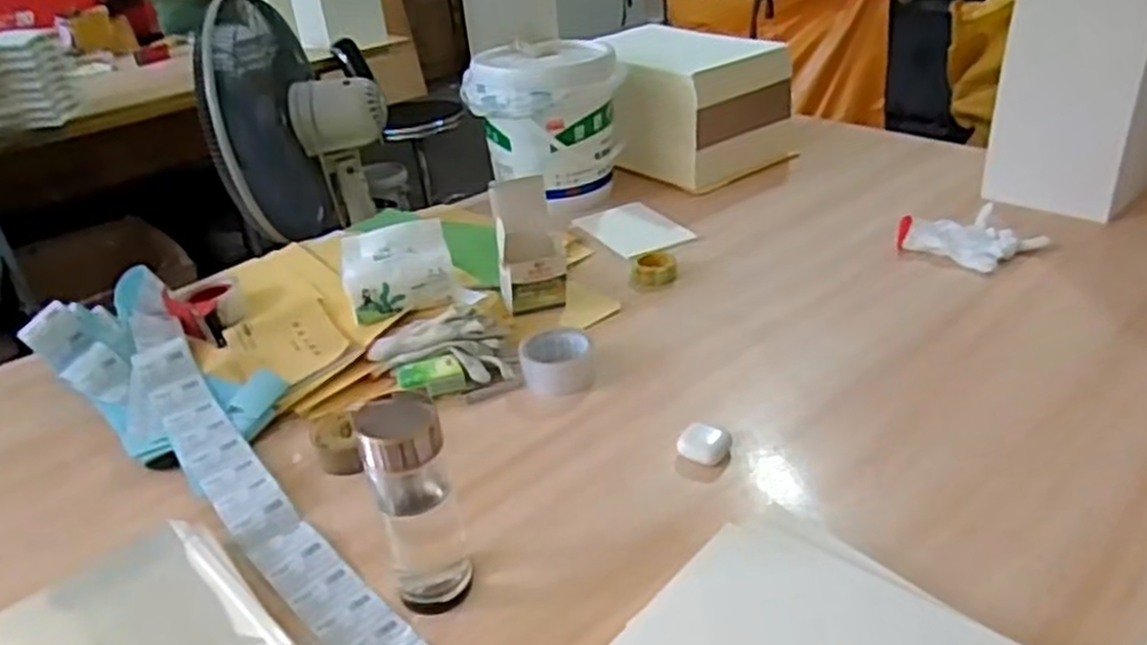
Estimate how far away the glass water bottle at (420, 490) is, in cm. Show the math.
Endpoints: (391, 394), (444, 611)
Real size: about 18.2 cm
Size in pixels = sqrt((444 - 391)^2 + (611 - 394)^2) = 223 px
Focal length: about 810 px
Distance = focal length * real size / size in pixels = 810 * 18.2 / 223 = 66.1 cm
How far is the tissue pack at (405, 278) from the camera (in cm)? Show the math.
Endpoints: (342, 284), (451, 257)
Real size: about 15.2 cm
Size in pixels = sqrt((451 - 342)^2 + (284 - 257)^2) = 112 px
Distance = focal length * real size / size in pixels = 810 * 15.2 / 112 = 109.9 cm
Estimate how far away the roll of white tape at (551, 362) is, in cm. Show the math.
Endpoints: (519, 361), (594, 361)
Real size: about 8.9 cm
Size in pixels = 594 - 519 = 75 px
Distance = focal length * real size / size in pixels = 810 * 8.9 / 75 = 96.1 cm
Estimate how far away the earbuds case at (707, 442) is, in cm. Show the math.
Endpoints: (676, 444), (731, 444)
Real size: about 5.8 cm
Size in pixels = 731 - 676 = 55 px
Distance = focal length * real size / size in pixels = 810 * 5.8 / 55 = 85.4 cm
